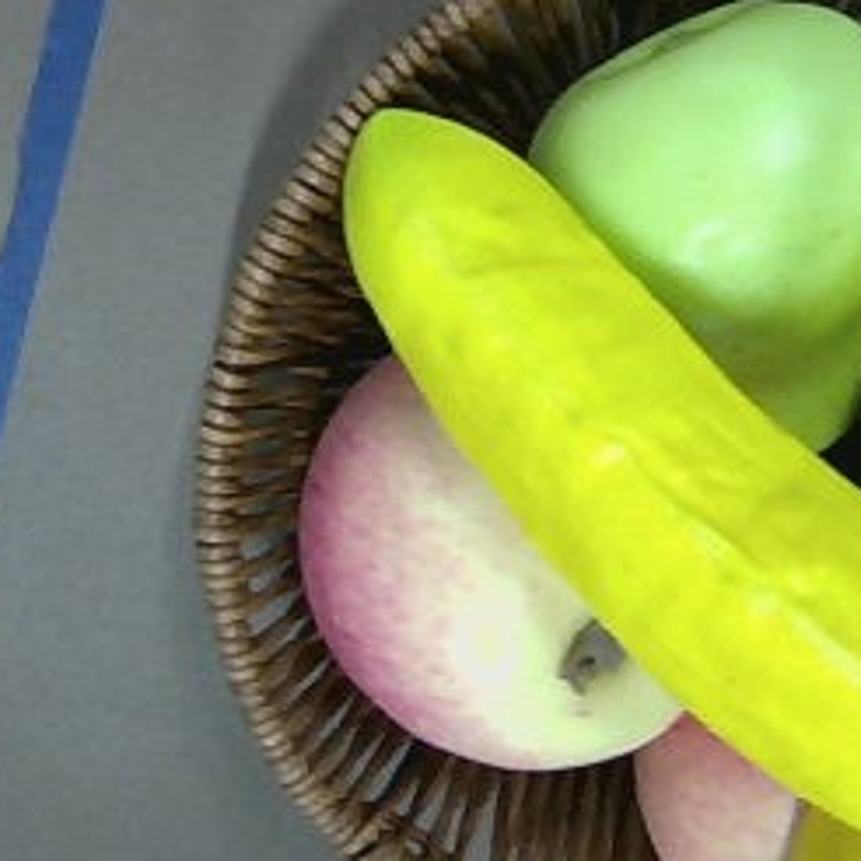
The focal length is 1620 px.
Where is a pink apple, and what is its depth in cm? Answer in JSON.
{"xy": [435, 596], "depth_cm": 27.6}
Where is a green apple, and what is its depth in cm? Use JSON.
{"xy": [743, 155], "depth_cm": 26.9}
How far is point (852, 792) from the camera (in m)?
0.23
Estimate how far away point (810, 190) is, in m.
0.27
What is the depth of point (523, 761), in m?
0.29
